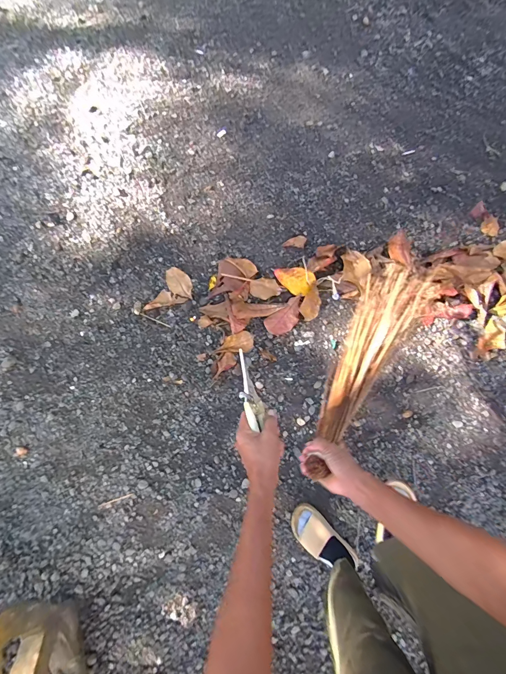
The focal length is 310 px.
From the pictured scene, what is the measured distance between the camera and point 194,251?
1.303 m

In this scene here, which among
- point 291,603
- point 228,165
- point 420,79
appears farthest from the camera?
point 420,79

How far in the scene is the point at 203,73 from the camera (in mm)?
1557

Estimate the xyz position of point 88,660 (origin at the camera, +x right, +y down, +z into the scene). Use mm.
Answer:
(-511, 1003, 974)

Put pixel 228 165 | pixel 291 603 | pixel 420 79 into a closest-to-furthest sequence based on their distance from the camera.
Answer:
pixel 291 603, pixel 228 165, pixel 420 79

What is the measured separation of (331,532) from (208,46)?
226.2 cm

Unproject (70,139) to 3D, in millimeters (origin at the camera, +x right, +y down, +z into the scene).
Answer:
(-841, -910, 1448)

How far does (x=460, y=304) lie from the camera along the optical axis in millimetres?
1211

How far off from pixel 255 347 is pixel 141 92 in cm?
138.5

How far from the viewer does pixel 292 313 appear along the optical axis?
1216 millimetres

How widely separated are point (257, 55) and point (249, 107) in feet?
1.157

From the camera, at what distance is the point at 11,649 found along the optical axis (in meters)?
0.989

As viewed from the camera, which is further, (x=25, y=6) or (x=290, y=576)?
(x=25, y=6)

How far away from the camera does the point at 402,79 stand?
5.064 ft

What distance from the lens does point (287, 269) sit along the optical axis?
125.5 cm

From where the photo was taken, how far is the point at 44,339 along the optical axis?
1229mm

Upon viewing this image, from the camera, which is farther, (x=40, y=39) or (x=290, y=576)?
(x=40, y=39)

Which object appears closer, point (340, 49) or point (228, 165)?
point (228, 165)

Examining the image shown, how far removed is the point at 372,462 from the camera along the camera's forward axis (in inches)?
44.20

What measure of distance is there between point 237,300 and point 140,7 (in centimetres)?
176.0

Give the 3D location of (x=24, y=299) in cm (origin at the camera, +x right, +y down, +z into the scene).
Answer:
(-91.9, -15.1, 126.4)

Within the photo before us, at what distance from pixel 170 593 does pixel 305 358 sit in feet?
3.004

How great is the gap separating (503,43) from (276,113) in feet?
4.271
